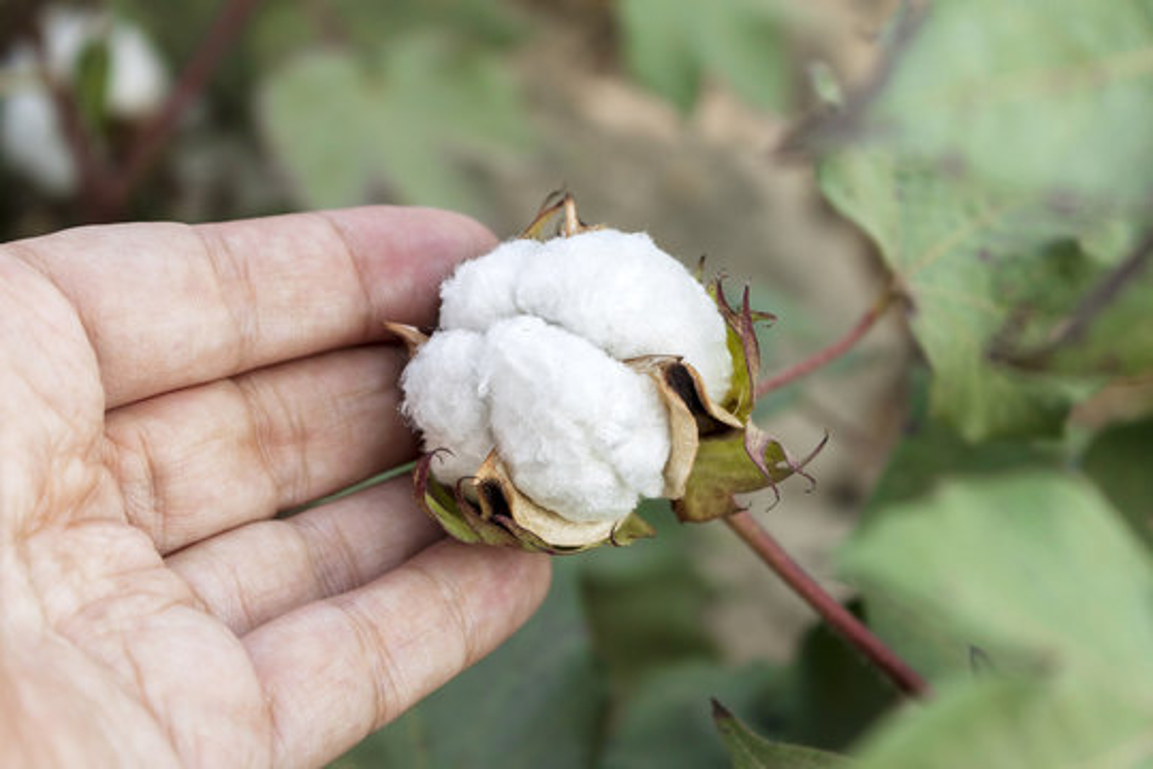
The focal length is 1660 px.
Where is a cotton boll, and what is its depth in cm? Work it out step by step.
Pixel: (596, 297)
Edges: (457, 270), (724, 325)
Apparent size = sqrt((724 - 457)^2 + (325 - 270)^2) = 273 px
Physical size ≈ 4.2 cm
Depth = focal length * physical size / apparent size = 1660 * 4.2 / 273 = 25.5 cm
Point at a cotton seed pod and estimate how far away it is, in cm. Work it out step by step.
Pixel: (581, 394)
Edges: (406, 394), (752, 389)
Apparent size = sqrt((752 - 406)^2 + (394 - 389)^2) = 346 px
Physical size ≈ 5.3 cm
Depth = focal length * physical size / apparent size = 1660 * 5.3 / 346 = 25.4 cm
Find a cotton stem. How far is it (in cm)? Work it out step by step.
Pixel: (827, 605)
Edges: (729, 515), (927, 695)
Apparent size = sqrt((927 - 729)^2 + (695 - 515)^2) = 268 px
Physical size ≈ 4.2 cm
Depth = focal length * physical size / apparent size = 1660 * 4.2 / 268 = 26.0 cm
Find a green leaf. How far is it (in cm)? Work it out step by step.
Pixel: (966, 283)
Edges: (876, 150), (1055, 432)
Apparent size = sqrt((1055 - 876)^2 + (432 - 150)^2) = 334 px
Physical size ≈ 5.5 cm
Depth = focal length * physical size / apparent size = 1660 * 5.5 / 334 = 27.3 cm
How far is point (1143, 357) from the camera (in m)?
0.229
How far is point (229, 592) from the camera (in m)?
0.273
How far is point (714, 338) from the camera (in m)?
0.254
